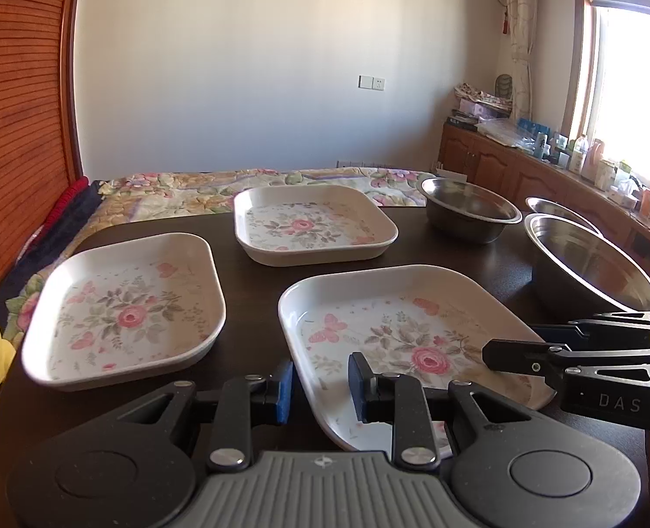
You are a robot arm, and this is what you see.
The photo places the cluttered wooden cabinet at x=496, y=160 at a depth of 1.6 meters.
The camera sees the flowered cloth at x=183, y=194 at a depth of 1.1 meters.
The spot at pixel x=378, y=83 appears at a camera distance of 1.9 meters.
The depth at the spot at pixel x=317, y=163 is 2.1 meters.
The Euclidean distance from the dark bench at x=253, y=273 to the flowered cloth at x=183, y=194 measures 1.0 meters.
